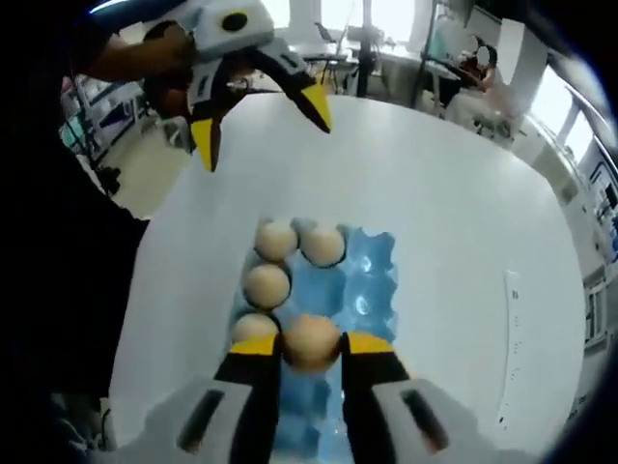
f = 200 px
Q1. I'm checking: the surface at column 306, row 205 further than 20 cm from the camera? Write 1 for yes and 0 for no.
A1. 1

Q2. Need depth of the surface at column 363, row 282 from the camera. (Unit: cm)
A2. I'd estimate 18 cm.

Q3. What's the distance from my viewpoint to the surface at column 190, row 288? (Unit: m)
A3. 0.19 m or so.

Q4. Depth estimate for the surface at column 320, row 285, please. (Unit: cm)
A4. Approximately 17 cm.

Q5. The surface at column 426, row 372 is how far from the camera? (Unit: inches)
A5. I'd say 6 in.

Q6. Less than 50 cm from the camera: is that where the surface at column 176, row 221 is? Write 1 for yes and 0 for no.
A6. 1

